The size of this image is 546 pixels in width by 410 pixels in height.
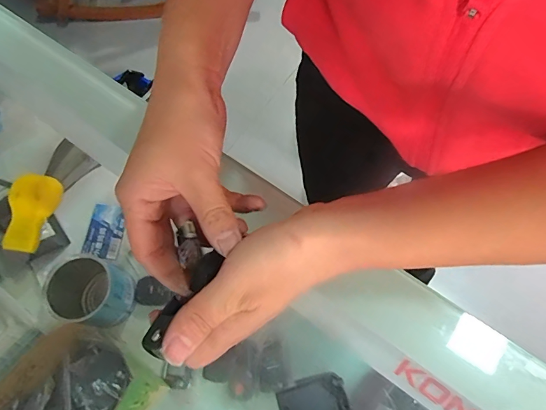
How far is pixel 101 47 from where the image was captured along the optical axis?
4.750 ft

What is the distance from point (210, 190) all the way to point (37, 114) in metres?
0.57

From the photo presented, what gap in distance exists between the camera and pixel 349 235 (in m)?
0.19

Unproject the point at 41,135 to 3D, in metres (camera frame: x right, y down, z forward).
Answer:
(-0.381, -0.114, 0.628)

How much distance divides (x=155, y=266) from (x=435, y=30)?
18.8 centimetres

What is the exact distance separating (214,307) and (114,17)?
167.8cm

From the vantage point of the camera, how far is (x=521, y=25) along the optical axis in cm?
15.8

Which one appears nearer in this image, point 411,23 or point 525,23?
point 525,23

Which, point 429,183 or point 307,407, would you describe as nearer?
point 429,183

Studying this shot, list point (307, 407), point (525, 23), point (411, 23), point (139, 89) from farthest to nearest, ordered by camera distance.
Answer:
point (139, 89)
point (307, 407)
point (411, 23)
point (525, 23)

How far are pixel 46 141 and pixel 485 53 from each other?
25.65 inches

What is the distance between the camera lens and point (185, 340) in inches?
7.70

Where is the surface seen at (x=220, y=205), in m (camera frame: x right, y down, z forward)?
(-0.029, 0.000, 0.215)

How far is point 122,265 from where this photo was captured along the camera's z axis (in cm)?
55.9

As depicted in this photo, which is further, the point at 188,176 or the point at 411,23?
the point at 188,176

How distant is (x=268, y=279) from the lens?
0.19 meters

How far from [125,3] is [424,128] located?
1.66m

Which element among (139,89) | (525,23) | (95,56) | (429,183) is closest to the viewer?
(525,23)

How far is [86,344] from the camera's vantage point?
490 mm

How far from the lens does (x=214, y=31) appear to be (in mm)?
232

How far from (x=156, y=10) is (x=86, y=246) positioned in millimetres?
1389

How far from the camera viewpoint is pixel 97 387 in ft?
1.52

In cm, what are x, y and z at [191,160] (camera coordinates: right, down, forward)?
(-4.5, -2.4, 21.2)
